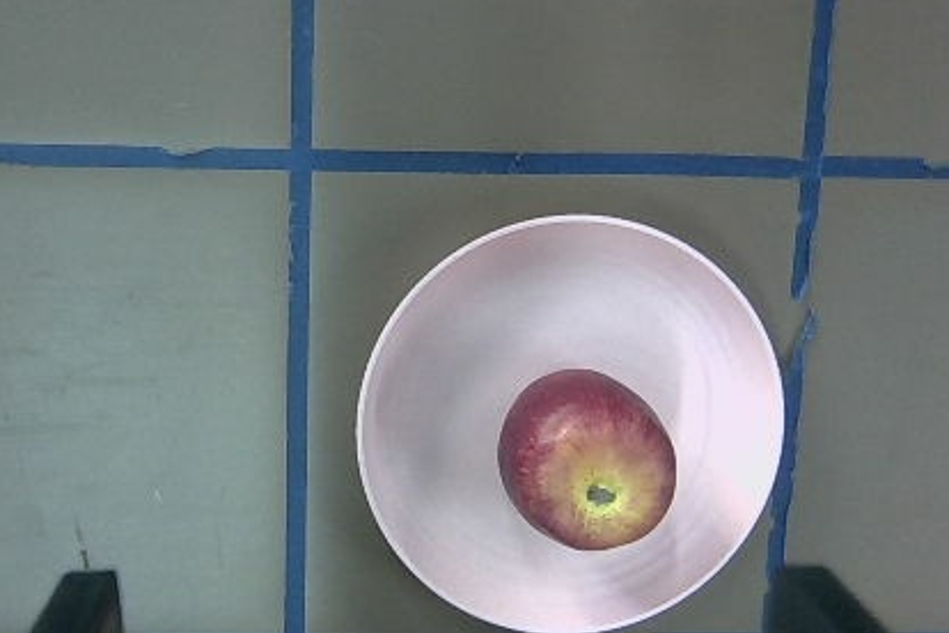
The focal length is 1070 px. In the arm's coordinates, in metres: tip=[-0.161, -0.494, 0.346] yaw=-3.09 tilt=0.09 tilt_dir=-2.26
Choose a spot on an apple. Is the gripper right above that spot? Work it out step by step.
Apple: at (587, 464)
Spot straight below the gripper: (362, 316)
Error right in the image ≈ 0.088 m
Error up in the image ≈ -0.055 m
Image right, in the arm's axes = (cos(yaw), sin(yaw)) = (cos(-3.09), sin(-3.09)) = (-0.999, -0.052)
Image up, in the arm's axes = (-sin(yaw), cos(yaw)) = (0.052, -0.999)
Move = error right * image right + error up * image up = 0.088 * (-0.999, -0.052) + (-0.055) * (0.052, -0.999) = (-0.091, 0.050) m
Target = tip + move = (-0.161, -0.494) + (-0.091, 0.050) = (-0.252, -0.444) m
Length of the move = sqrt((-0.091)^2 + 0.050^2) = 0.104 m
Lined up (within 0.02 m)? 0.104 >= 0.02, so no
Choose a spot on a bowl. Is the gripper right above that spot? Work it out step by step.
Bowl: at (608, 294)
Spot straight below the gripper: (362, 316)
Error right in the image ≈ 0.115 m
Error up in the image ≈ 0.007 m
Image right, in the arm's axes = (cos(yaw), sin(yaw)) = (cos(-3.09), sin(-3.09)) = (-0.999, -0.052)
Image up, in the arm's axes = (-sin(yaw), cos(yaw)) = (0.052, -0.999)
Move = error right * image right + error up * image up = 0.115 * (-0.999, -0.052) + 0.007 * (0.052, -0.999) = (-0.115, -0.013) m
Target = tip + move = (-0.161, -0.494) + (-0.115, -0.013) = (-0.276, -0.507) m
Length of the move = sqrt((-0.115)^2 + (-0.013)^2) = 0.116 m
Lined up (within 0.02 m)? 0.116 >= 0.02, so no
